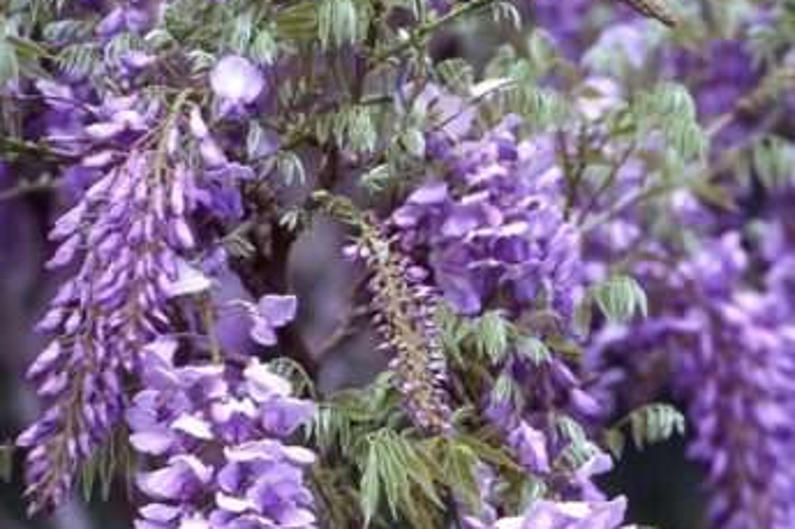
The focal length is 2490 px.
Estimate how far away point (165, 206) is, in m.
1.17
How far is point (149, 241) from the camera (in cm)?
115.0
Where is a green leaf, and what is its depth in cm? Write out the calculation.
Pixel: (611, 303)
Opposite edges: (571, 317), (643, 292)
Size in pixels = √((643 - 571)² + (317 - 292)²) = 76 px
Physical size ≈ 4.0 cm
Distance = focal length · physical size / size in pixels = 2490 · 4.0 / 76 = 131.1 cm
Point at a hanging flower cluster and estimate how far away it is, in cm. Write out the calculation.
Pixel: (125, 266)
Opposite edges: (33, 507), (227, 58)
Size in pixels = √((227 - 33)² + (507 - 58)²) = 489 px
Physical size ≈ 22.9 cm
Distance = focal length · physical size / size in pixels = 2490 · 22.9 / 489 = 116.6 cm
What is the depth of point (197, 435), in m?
1.15
